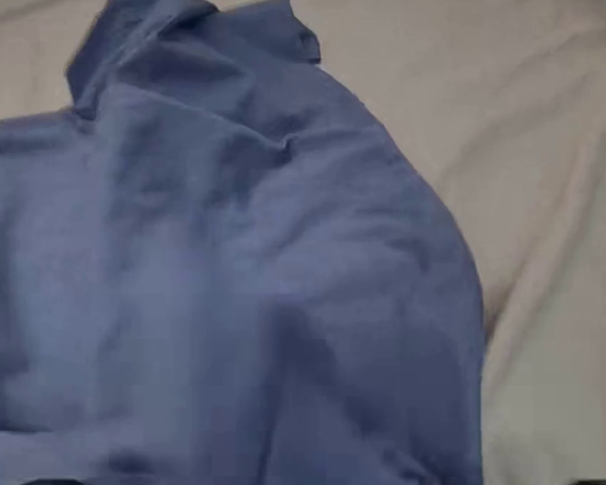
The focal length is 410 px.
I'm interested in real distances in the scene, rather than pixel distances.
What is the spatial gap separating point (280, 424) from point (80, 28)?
429mm

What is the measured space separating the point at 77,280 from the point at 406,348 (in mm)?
143

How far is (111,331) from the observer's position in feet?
0.477

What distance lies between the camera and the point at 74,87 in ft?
0.727

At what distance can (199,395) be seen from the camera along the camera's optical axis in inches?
4.92

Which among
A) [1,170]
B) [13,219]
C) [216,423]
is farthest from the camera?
[1,170]

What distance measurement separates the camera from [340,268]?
0.486 ft

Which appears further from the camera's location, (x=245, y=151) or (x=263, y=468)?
(x=245, y=151)

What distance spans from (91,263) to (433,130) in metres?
0.185

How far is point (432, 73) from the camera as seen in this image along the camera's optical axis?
250 mm

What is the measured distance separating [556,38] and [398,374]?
35.4 centimetres

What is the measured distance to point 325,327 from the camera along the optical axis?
0.135 metres

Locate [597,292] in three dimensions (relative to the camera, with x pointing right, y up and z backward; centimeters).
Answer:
(12.9, -1.8, -14.7)

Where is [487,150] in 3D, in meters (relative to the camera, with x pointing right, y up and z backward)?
(0.097, 0.051, -0.201)

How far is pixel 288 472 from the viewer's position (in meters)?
0.149

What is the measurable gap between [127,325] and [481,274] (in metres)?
0.142

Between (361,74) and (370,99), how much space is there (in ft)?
0.099

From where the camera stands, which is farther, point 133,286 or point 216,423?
point 133,286

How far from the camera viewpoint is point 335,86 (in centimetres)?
22.8

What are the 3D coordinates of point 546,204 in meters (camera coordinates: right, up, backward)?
(0.118, 0.022, -0.177)

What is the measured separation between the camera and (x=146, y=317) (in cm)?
14.4

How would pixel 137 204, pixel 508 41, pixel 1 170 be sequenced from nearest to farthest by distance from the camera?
pixel 137 204, pixel 1 170, pixel 508 41

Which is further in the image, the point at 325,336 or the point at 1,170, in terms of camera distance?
the point at 1,170
